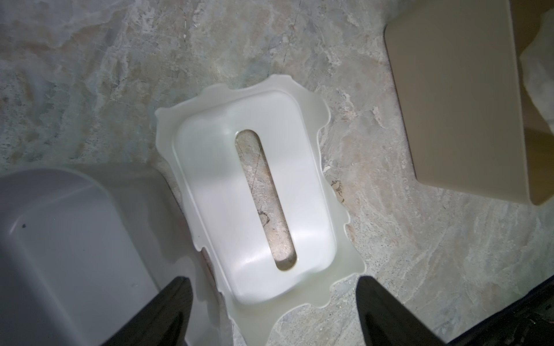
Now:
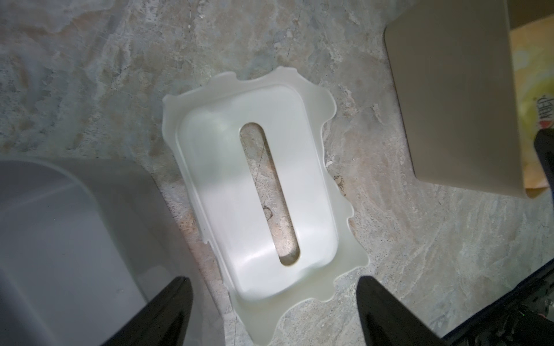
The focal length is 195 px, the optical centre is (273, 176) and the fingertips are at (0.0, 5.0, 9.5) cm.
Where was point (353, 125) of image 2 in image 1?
[352, 129]
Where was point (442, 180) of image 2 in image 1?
[446, 184]
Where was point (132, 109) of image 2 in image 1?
[131, 118]
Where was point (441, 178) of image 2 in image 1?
[445, 182]
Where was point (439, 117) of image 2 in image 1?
[440, 120]
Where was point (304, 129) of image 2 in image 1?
[301, 134]
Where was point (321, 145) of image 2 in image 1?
[318, 150]
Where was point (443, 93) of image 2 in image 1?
[444, 97]
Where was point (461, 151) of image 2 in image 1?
[463, 156]
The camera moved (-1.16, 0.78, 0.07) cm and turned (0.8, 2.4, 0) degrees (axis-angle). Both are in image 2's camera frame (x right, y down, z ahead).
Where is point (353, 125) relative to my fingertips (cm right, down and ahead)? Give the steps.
Match in image 1: (352, 129)
Lens distortion: small
Corrected for the turn = (352, 129) rotated by (-0.8, -2.4, 0) degrees = (342, 133)
Parallax in x = 342 − 353 = -11 px
Pixels from centre = 342 − 273 = 69 px
Depth = (focal length × move right − pixels from centre × move ahead) ÷ parallax = (195 × (-1.16) − 69 × 0.07) ÷ (-11) = (-226.2 − 4.83) ÷ (-11) = -231.03 ÷ (-11) = 21.0 cm
Right of the camera ≈ 8.7 cm
Down from the camera ≈ -5.2 cm
Offset = (right, down, depth) − fingertips = (8.7, -5.2, 21.0) − (0.0, 5.0, 9.5) = (8.7, -10.2, 11.5) cm
Between the fingers? no
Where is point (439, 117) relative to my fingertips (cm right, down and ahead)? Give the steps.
Match in image 1: (440, 120)
Lens distortion: small
Corrected for the turn = (440, 120) rotated by (-0.8, -2.4, 0) degrees = (426, 125)
Parallax in x = 426 − 439 = -13 px
Pixels from centre = 426 − 273 = 153 px
Depth = (focal length × move right − pixels from centre × move ahead) ÷ parallax = (195 × (-1.16) − 153 × 0.07) ÷ (-13) = (-226.2 − 10.71) ÷ (-13) = -236.91 ÷ (-13) = 18.2 cm
Right of the camera ≈ 15.6 cm
Down from the camera ≈ -5.2 cm
Offset = (right, down, depth) − fingertips = (15.6, -5.2, 18.2) − (0.0, 5.0, 9.5) = (15.6, -10.2, 8.7) cm
Between the fingers? no
